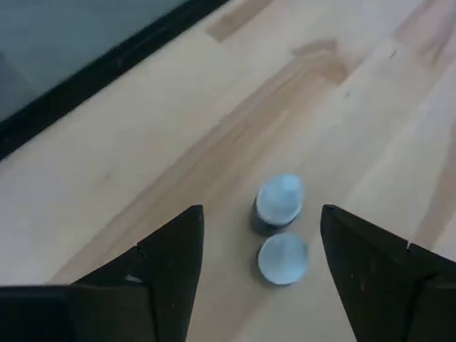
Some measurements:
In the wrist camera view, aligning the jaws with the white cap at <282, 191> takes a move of 0.005 m to the right and 0.009 m up.
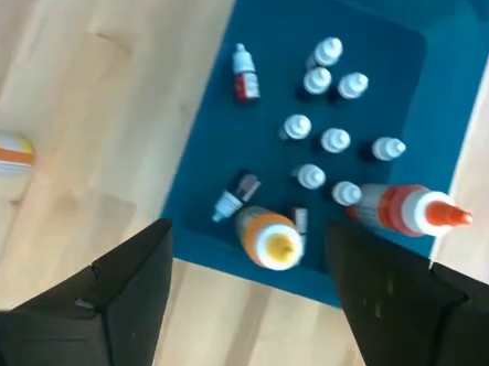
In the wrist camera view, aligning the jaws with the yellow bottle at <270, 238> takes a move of 0.017 m to the right and 0.050 m down.
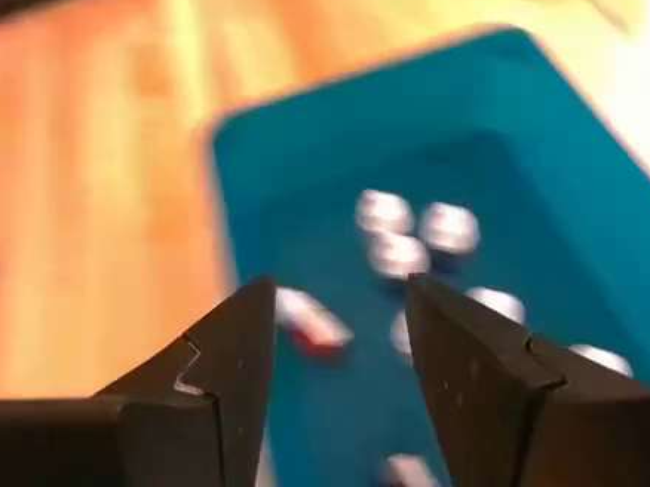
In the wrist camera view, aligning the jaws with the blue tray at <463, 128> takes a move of 0.091 m to the right and 0.002 m up.
